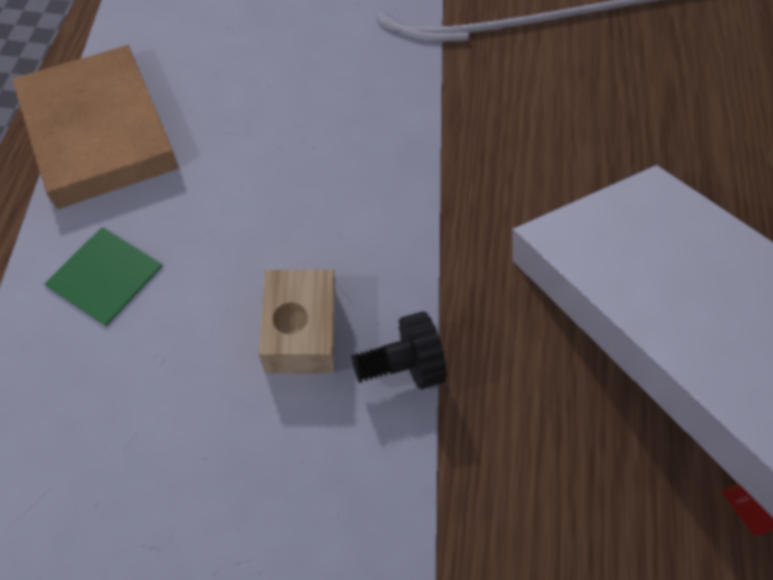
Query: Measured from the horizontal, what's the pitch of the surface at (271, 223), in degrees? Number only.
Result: 0
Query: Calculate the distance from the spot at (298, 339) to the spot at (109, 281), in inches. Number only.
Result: 6
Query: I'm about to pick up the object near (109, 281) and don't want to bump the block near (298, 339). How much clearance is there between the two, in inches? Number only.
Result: 3
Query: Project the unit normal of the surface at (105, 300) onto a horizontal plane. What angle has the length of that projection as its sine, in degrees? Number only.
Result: 0
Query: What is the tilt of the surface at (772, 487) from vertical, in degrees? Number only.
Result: 0
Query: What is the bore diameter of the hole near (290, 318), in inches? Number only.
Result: 1
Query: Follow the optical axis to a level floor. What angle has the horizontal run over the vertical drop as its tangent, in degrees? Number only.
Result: 29
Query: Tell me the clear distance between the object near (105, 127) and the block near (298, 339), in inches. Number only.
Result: 5
